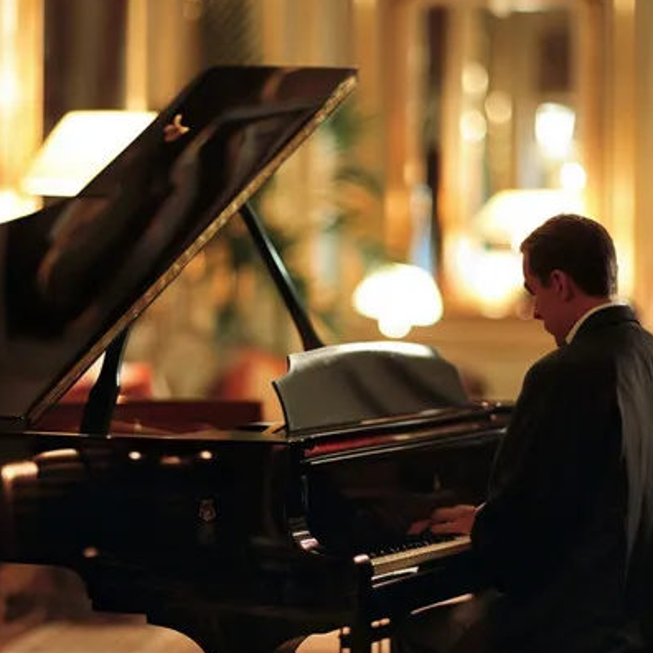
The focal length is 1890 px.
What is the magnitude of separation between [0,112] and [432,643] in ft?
14.5

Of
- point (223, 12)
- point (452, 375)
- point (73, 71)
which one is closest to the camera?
point (452, 375)

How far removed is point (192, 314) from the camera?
10.5 metres

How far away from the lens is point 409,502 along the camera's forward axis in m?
3.79

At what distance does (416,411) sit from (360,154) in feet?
23.4

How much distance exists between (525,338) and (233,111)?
23.3ft

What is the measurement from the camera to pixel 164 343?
10.1 metres

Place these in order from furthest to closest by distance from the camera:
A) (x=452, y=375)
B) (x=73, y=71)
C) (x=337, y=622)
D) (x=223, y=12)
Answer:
1. (x=223, y=12)
2. (x=73, y=71)
3. (x=452, y=375)
4. (x=337, y=622)

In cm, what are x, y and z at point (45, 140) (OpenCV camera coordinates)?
(-121, -80, 817)

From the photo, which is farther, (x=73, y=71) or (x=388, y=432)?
(x=73, y=71)

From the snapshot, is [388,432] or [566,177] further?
[566,177]

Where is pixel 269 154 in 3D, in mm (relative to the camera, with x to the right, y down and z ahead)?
(-118, -357, 3938)

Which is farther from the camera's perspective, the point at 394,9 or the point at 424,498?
the point at 394,9

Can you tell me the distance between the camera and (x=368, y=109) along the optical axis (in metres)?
11.1

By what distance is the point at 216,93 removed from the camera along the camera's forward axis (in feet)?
13.7

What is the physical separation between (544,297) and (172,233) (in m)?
0.78

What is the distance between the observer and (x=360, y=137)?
10466 millimetres

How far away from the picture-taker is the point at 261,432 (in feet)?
12.5

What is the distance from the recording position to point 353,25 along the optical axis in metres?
11.2

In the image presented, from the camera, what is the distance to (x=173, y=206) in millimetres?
3904

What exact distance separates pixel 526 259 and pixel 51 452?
98 cm

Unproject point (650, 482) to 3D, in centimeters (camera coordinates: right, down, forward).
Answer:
(60, 29, 346)

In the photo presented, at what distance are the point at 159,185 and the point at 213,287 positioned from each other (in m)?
6.53
